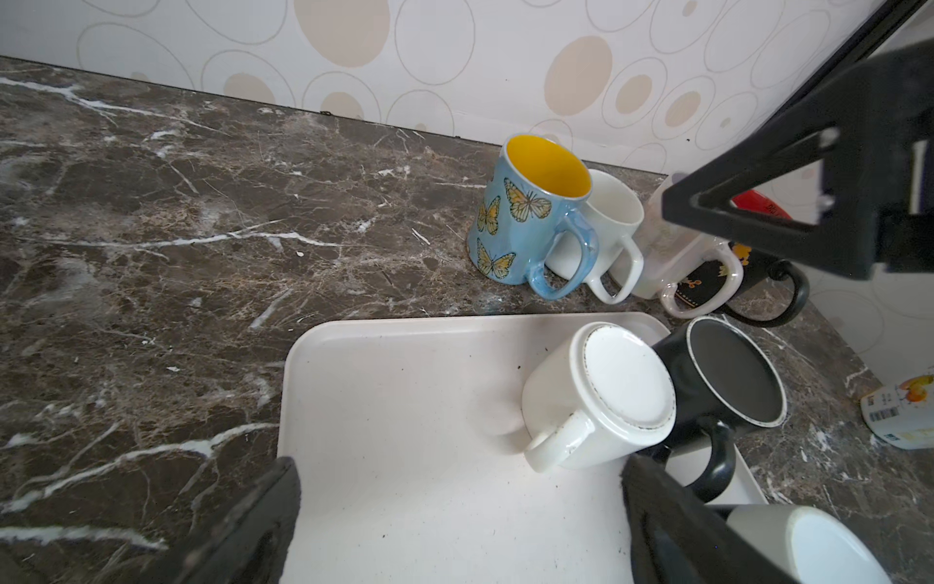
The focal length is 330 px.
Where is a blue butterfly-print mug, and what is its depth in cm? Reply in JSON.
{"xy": [536, 193], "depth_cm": 26.1}
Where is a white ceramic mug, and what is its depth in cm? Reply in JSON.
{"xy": [809, 544], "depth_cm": 16.7}
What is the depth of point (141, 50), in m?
0.366
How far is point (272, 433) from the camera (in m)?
0.216
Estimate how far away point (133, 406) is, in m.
0.203
